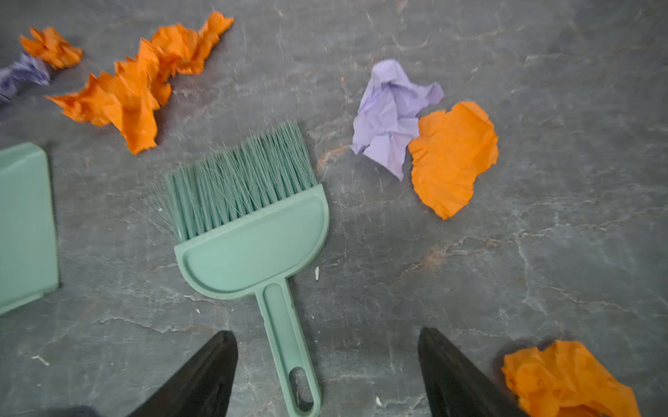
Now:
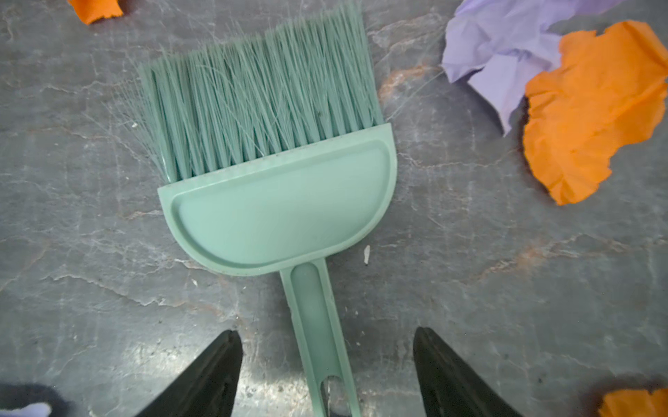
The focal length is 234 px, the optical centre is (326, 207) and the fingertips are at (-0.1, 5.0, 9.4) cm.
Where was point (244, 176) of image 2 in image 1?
[229, 230]
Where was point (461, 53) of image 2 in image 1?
[362, 136]
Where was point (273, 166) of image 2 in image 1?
[249, 221]
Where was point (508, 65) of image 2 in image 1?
[384, 141]
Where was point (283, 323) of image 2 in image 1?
[260, 333]
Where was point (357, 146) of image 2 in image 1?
[301, 201]
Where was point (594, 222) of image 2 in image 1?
[474, 228]
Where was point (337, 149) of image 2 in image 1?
[289, 205]
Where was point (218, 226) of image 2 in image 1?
[213, 267]
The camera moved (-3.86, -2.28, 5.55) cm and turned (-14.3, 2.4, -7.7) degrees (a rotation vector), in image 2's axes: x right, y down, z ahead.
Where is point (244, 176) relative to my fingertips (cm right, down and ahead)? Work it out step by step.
Same point in image 1: (229, 230)
Lens distortion: small
Without the rotation = (229, 230) rotated by (14.3, -2.4, 7.7) degrees = (218, 157)
Parallax in x = 218 - 244 = -26 px
Pixels from centre = 218 - 326 = -108 px
Depth = (focal length × move right - pixels from centre × move ahead) / parallax = (234 × (-3.86) - (-108) × 5.55) / (-26) = (-903.24 - (-599.4)) / (-26) = -303.84 / (-26) = 11.7 cm
Right of the camera = (x - centre x) × depth / focal length = (244 - 326) × 11.7 / 234 = -4.1 cm
Down from the camera = (y - centre y) × depth / focal length = (176 - 207) × 11.7 / 234 = -1.6 cm
Offset = (right, down, depth) - fingertips = (-4.1, -1.6, 11.7) - (-0.1, 5.0, 9.4) = (-4.0, -6.6, 2.3) cm
Between the fingers? no
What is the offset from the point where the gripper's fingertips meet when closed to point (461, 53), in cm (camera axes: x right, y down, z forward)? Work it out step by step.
Same point in image 1: (362, 136)
Lens distortion: small
Without the rotation = (362, 136) rotated by (14.3, -2.4, 7.7) degrees = (370, 72)
Parallax in x = 370 - 461 = -91 px
Pixels from centre = 370 - 326 = 44 px
Depth = (focal length × move right - pixels from centre × move ahead) / parallax = (234 × (-3.86) - 44 × 5.55) / (-91) = (-903.24 - 244.2) / (-91) = -1147.44 / (-91) = 12.6 cm
Right of the camera ≈ 7.3 cm
Down from the camera ≈ -7.8 cm
Offset = (right, down, depth) - fingertips = (7.3, -7.8, 12.6) - (-0.1, 5.0, 9.4) = (7.4, -12.8, 3.2) cm
Between the fingers? no
